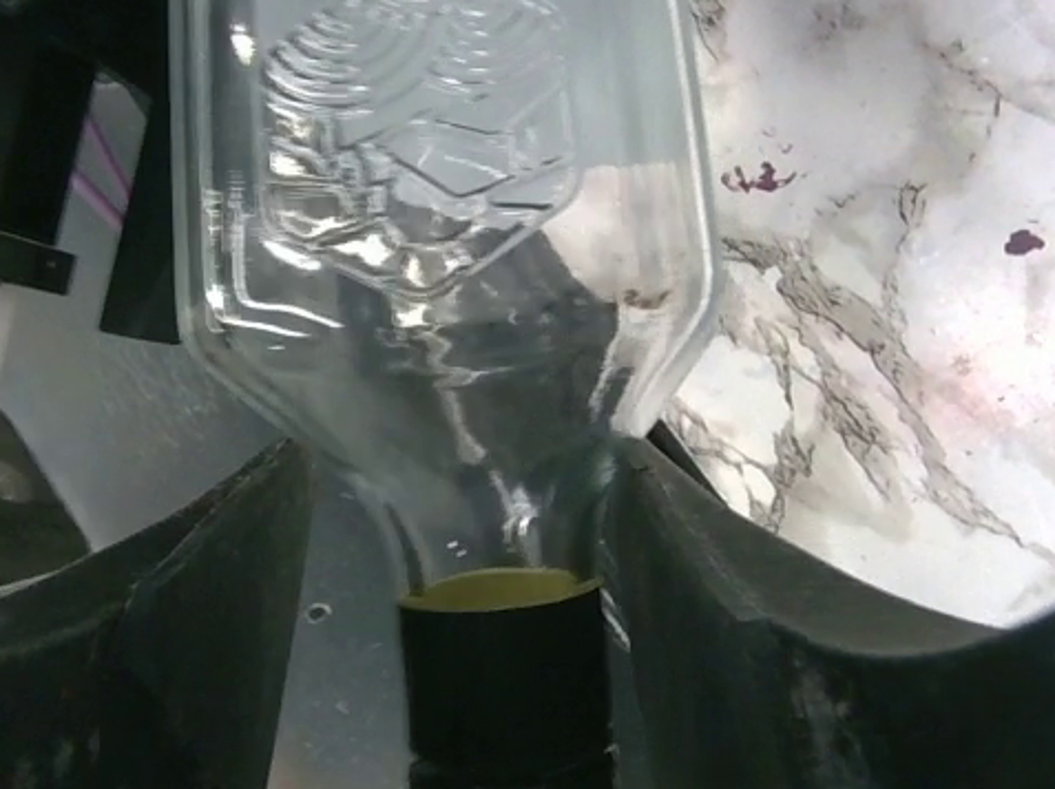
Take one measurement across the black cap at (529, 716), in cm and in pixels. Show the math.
True size ≈ 2.7 cm
Edges: (408, 724), (609, 711)
Size in the image = √((609 - 408)² + (724 - 711)²) = 201 px
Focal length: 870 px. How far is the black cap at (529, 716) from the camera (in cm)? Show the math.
Depth = focal length · true size / size in the image = 870 · 2.7 / 201 = 11.7 cm
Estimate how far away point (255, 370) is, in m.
0.111
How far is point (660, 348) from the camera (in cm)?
11.6
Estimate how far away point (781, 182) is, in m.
0.291
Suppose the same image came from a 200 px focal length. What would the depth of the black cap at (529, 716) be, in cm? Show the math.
Depth = focal length · true size / size in the image = 200 · 2.7 / 201 = 2.7 cm
